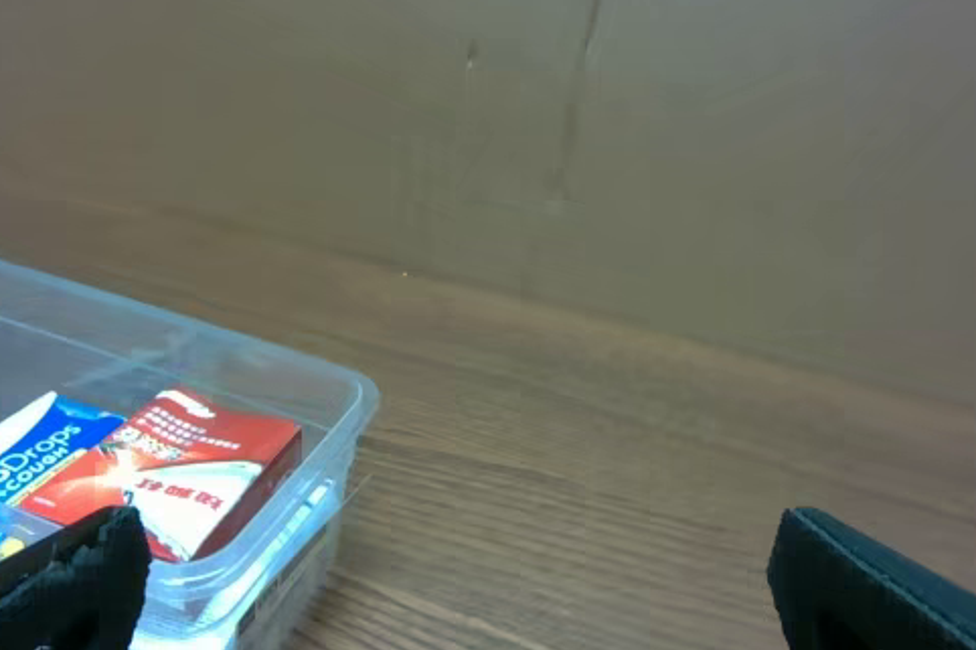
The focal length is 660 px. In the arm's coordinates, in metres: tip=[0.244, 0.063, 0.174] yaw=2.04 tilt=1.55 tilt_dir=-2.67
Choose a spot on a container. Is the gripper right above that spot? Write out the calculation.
Container: at (7, 335)
Spot straight below the gripper: below the image
Offset right in the image ≈ -0.235 m
Offset up in the image ≈ 0.250 m
Image right, in the arm's axes = (cos(yaw), sin(yaw)) = (cos(2.04), sin(2.04)) = (-0.452, 0.892)
Image up, in the arm's axes = (-sin(yaw), cos(yaw)) = (-0.892, -0.452)
Move = offset right × image right + offset up × image up = -0.235 × (-0.452, 0.892) + 0.250 × (-0.892, -0.452) = (-0.117, -0.323) m
Goal = tip + move = (0.244, 0.063) + (-0.117, -0.323) = (0.127, -0.260) m
Distance to move = √((-0.117)² + (-0.323)²) = 0.344 m
Lined up (within 0.02 m)? 0.344 ≥ 0.02, so no
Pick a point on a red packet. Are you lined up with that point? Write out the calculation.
Red packet: at (193, 464)
Spot straight below the gripper: below the image
Offset right in the image ≈ -0.090 m
Offset up in the image ≈ 0.139 m
Image right, in the arm's axes = (cos(yaw), sin(yaw)) = (cos(2.04), sin(2.04)) = (-0.452, 0.892)
Image up, in the arm's axes = (-sin(yaw), cos(yaw)) = (-0.892, -0.452)
Move = offset right × image right + offset up × image up = -0.090 × (-0.452, 0.892) + 0.139 × (-0.892, -0.452) = (-0.083, -0.143) m
Goal = tip + move = (0.244, 0.063) + (-0.083, -0.143) = (0.161, -0.080) m
Distance to move = √((-0.083)² + (-0.143)²) = 0.165 m
Lined up (within 0.02 m)? 0.165 ≥ 0.02, so no
